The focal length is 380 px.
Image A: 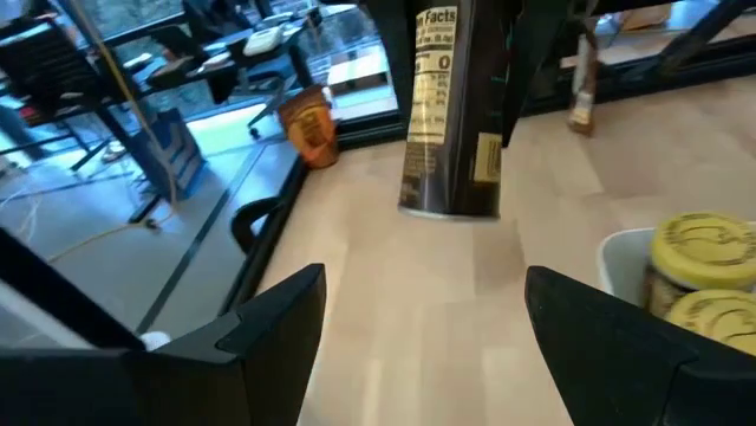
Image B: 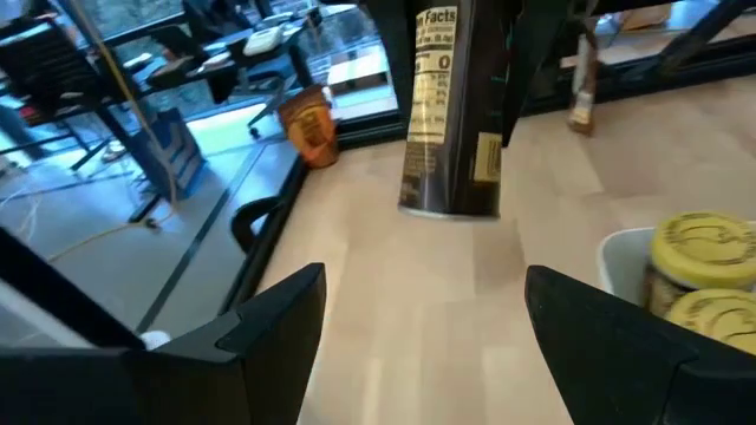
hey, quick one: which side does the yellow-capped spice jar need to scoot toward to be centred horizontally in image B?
left
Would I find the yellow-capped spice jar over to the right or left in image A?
right
